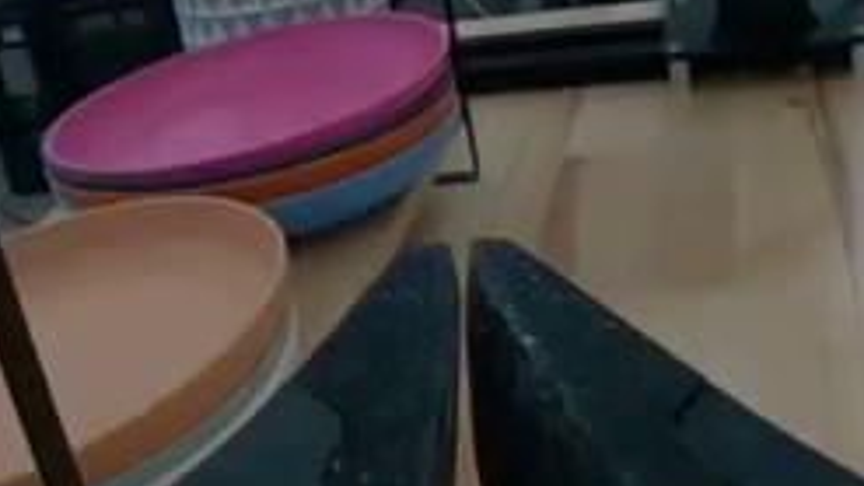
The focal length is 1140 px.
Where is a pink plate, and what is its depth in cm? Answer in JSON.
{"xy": [232, 110], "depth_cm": 55.6}
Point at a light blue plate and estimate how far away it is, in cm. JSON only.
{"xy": [334, 204], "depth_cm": 47.6}
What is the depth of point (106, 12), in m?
2.929
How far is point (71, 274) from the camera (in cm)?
43.6
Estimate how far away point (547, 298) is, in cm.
9.1
